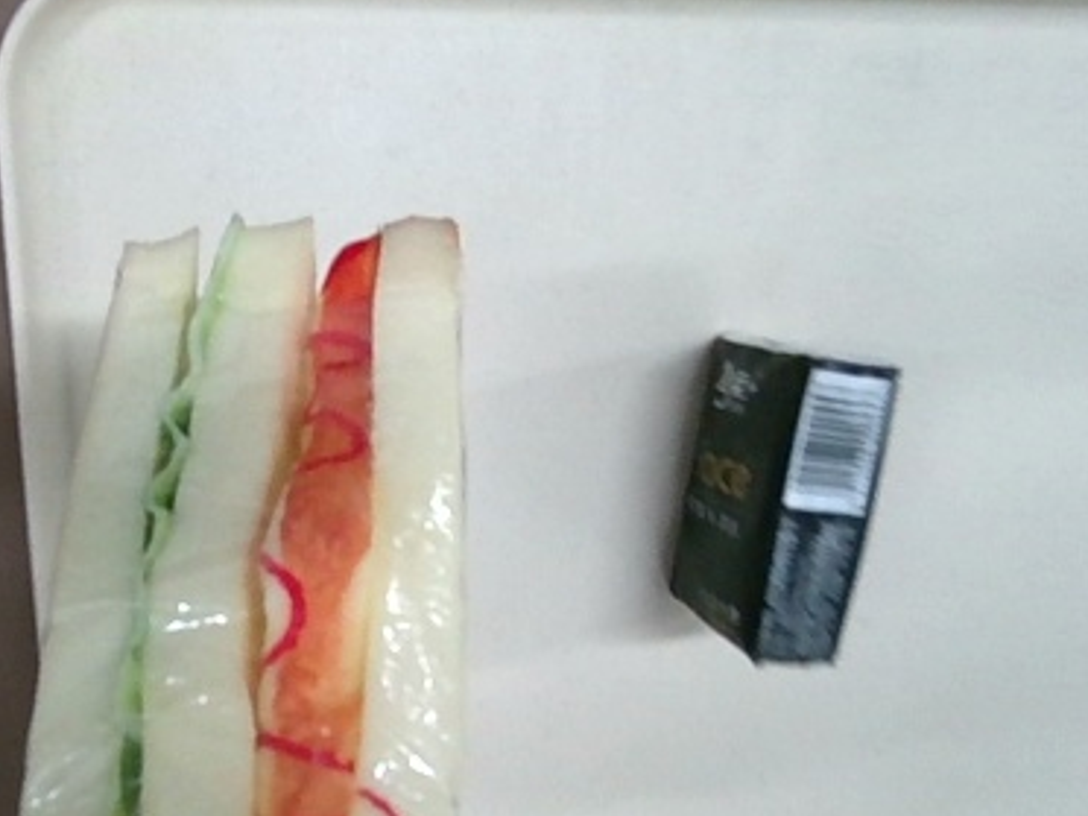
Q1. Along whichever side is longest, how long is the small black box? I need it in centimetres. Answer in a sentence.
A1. Along its longest axis, the small black box measures 7.1 cm.

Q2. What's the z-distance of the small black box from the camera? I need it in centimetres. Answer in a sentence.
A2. The z-distance from the camera to the small black box is 26.1 cm.

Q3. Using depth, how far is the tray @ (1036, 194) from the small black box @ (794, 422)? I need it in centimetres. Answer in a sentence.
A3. Going straight from the tray @ (1036, 194) to the small black box @ (794, 422) covers 11.9 cm.

